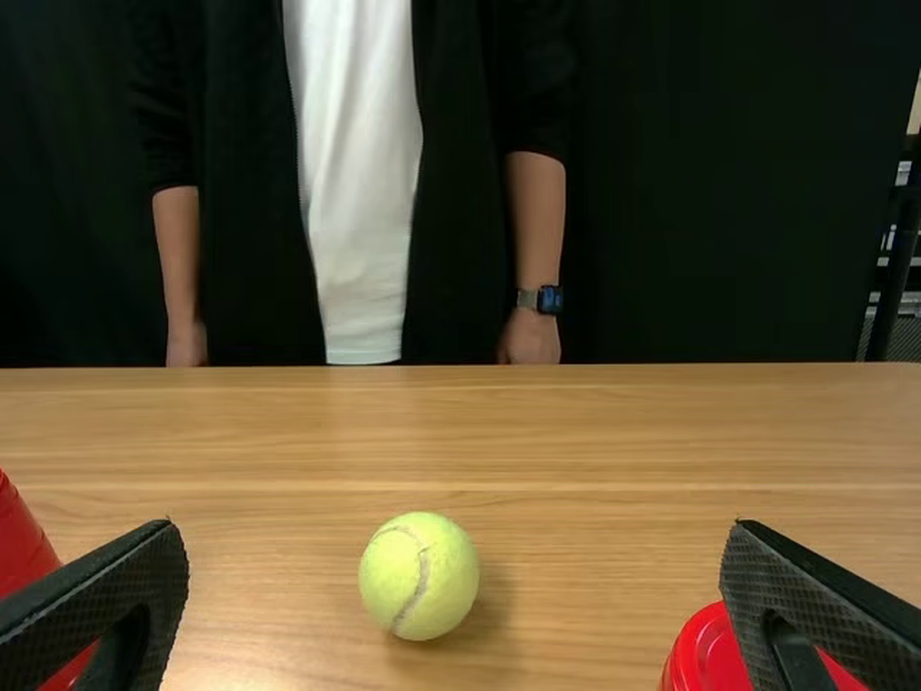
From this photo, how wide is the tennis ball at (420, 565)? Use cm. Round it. 6
